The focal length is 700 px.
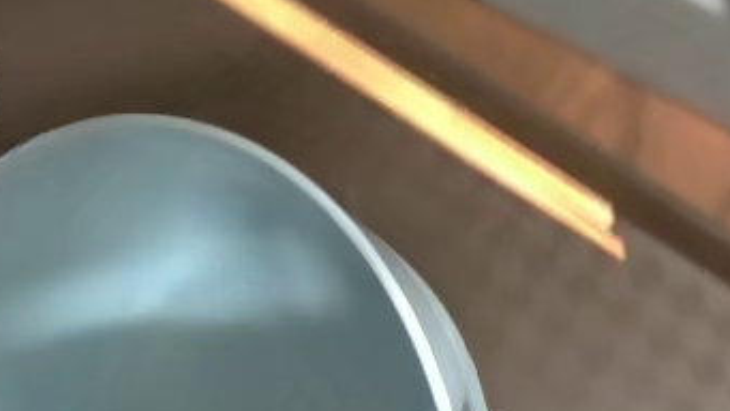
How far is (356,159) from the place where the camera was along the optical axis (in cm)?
27.3

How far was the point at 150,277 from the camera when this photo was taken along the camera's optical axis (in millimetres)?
150

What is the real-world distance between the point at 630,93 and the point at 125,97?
20.3cm

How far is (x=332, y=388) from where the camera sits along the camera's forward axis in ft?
0.468

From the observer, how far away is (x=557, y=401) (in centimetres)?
23.4

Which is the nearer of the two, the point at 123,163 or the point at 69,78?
the point at 123,163

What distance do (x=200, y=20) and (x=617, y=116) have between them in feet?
0.577

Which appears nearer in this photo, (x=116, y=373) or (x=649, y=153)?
(x=116, y=373)

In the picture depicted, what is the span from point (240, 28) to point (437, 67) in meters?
0.084

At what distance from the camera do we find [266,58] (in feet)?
0.957

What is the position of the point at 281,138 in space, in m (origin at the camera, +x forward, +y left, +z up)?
(0.279, 0.031, 0.026)

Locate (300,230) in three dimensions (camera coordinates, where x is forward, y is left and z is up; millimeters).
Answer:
(137, 12, -5)

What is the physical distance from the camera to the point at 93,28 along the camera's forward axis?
1.000 feet

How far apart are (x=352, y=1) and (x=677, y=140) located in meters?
0.145

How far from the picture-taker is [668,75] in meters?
0.258

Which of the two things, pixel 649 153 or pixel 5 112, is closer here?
pixel 649 153

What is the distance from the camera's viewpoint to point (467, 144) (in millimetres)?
267
